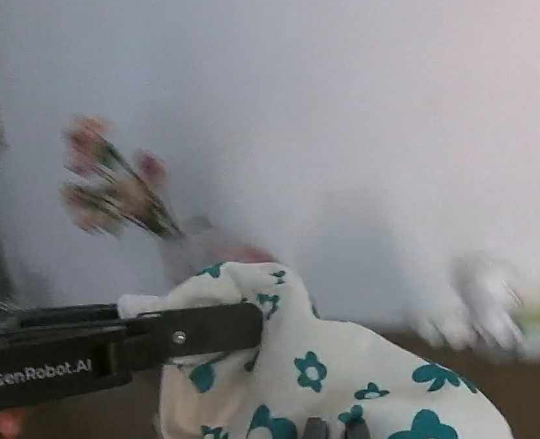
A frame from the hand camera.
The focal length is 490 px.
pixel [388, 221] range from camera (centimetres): 78
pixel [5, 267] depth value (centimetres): 269
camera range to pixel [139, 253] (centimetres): 137
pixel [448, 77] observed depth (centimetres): 63
